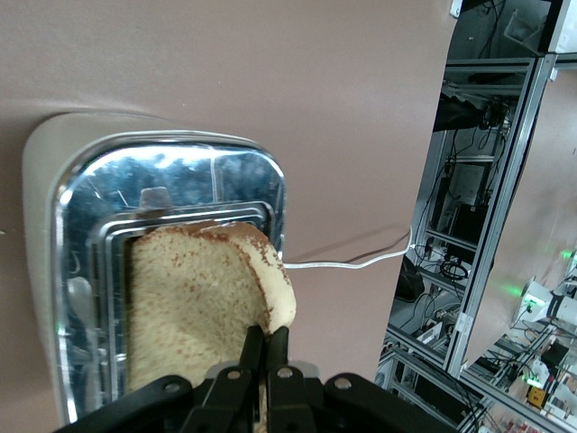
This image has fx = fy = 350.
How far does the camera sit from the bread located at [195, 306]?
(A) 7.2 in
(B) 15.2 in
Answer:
A
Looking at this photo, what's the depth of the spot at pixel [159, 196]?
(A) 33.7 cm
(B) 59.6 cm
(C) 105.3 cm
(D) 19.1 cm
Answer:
D
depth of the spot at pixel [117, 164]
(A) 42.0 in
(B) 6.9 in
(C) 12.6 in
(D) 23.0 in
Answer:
B
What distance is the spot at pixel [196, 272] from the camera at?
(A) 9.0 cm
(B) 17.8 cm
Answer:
B
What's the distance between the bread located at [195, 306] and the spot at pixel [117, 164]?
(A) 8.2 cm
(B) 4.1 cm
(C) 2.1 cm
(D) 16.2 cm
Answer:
A
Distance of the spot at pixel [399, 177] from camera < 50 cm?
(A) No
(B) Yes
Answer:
A
